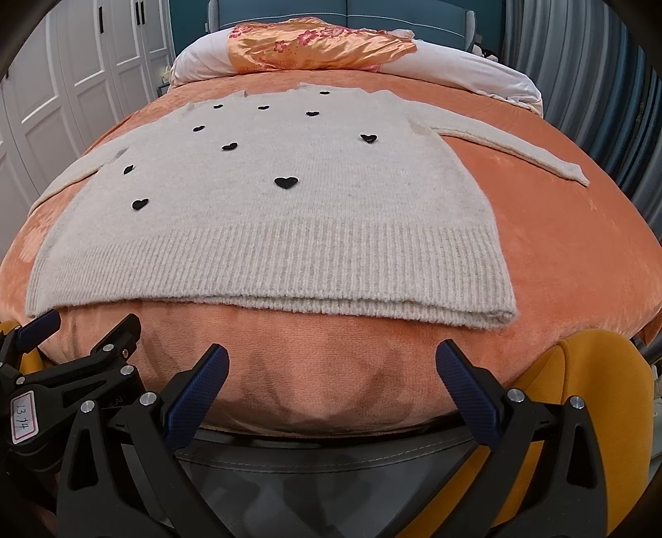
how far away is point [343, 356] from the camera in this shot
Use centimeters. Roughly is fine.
Roughly 12cm from the viewpoint.
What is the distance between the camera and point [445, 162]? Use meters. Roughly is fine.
0.21m, roughly.
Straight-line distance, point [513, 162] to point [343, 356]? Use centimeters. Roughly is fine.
39cm or so.
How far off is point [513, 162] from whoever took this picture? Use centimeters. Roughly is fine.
That's 30cm.
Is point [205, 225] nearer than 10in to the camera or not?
Yes.
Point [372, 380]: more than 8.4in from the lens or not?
No.
